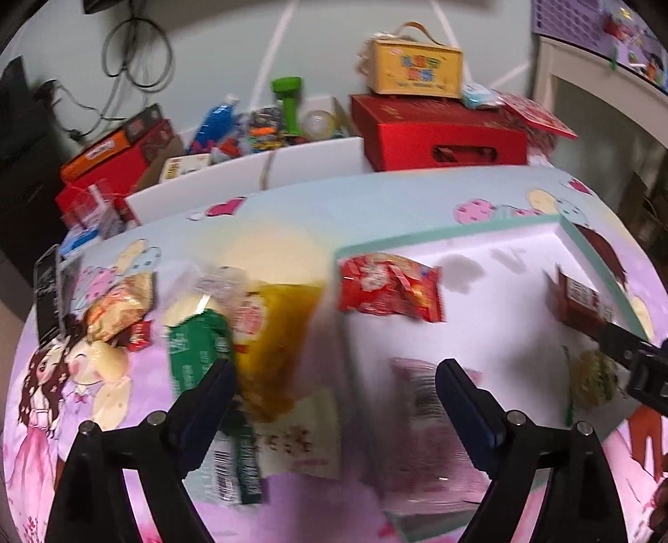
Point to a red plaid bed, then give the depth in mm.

I can't find the red plaid bed in this picture.

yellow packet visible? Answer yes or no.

yes

